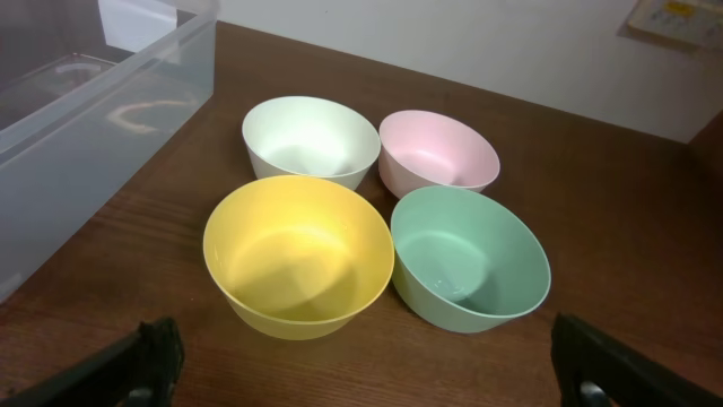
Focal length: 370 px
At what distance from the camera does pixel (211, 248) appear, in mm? 225 mm
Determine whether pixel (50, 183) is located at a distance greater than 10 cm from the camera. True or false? True
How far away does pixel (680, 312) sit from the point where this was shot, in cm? 32.9 cm
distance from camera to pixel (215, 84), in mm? 430 mm
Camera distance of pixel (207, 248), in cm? 21.5 cm
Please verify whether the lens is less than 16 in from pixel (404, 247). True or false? True
